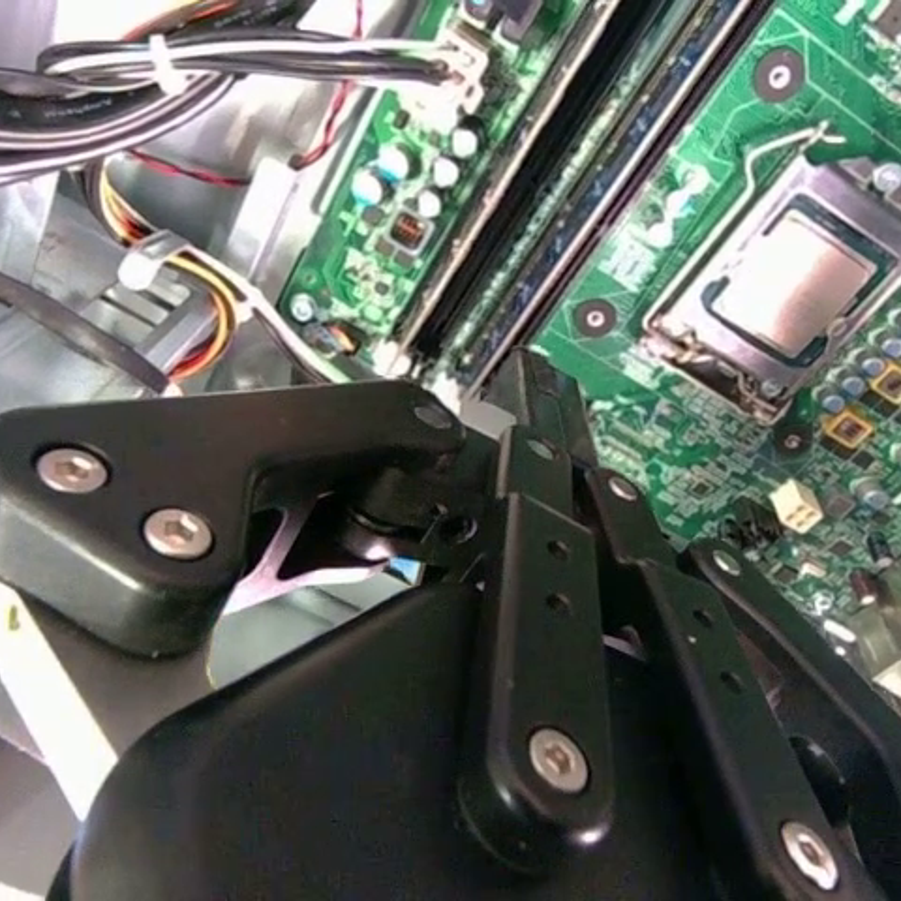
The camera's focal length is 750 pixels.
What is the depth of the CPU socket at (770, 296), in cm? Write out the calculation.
True size: about 6.6 cm
Edges: (694, 377), (872, 189)
Apparent size = sqrt((872 - 694)^2 + (377 - 189)^2) = 259 px
Distance from the camera = focal length * true size / apparent size = 750 * 6.6 / 259 = 19.1 cm
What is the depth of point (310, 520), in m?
0.112
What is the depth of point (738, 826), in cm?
6.8
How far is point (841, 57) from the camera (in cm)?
17.3
